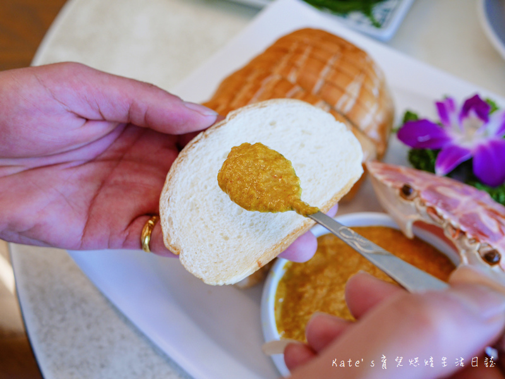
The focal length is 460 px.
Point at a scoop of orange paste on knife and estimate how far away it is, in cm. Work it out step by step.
Location: (261, 180)
Opposite edges: (225, 161), (317, 210)
Size in pixels = sqrt((317 - 225)^2 + (210 - 161)^2) = 104 px
Actual size ≈ 3.9 cm
Depth = focal length * actual size / size in pixels = 460 * 3.9 / 104 = 17.2 cm
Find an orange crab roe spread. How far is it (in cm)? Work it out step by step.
Location: (336, 273)
Opposite edges: (274, 306), (425, 242)
Size in pixels = sqrt((425 - 274)^2 + (306 - 242)^2) = 164 px
Actual size ≈ 7.9 cm
Depth = focal length * actual size / size in pixels = 460 * 7.9 / 164 = 22.2 cm
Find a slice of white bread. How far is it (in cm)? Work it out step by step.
Location: (233, 226)
Opposite edges: (171, 251), (338, 122)
Size in pixels = sqrt((338 - 171)^2 + (251 - 122)^2) = 211 px
Actual size ≈ 9.2 cm
Depth = focal length * actual size / size in pixels = 460 * 9.2 / 211 = 20.1 cm
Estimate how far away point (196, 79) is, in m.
0.307
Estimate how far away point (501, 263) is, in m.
0.197
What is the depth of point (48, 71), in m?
0.203
